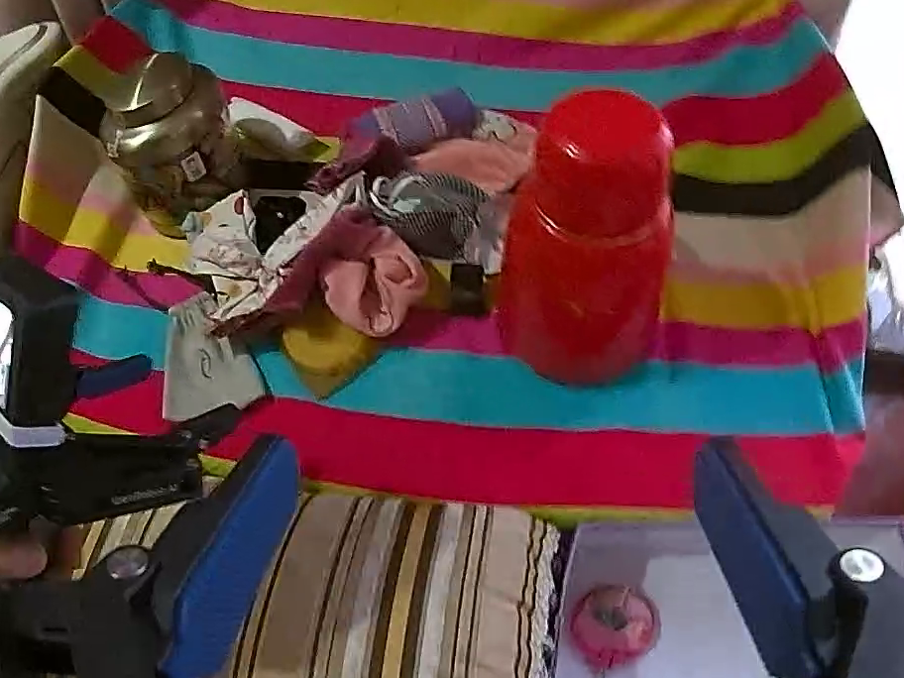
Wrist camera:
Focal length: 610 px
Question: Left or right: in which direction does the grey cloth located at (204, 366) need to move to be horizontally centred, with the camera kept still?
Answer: Right

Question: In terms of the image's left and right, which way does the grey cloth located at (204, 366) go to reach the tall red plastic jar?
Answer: Right

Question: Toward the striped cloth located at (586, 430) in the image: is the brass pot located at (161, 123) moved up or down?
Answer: Down

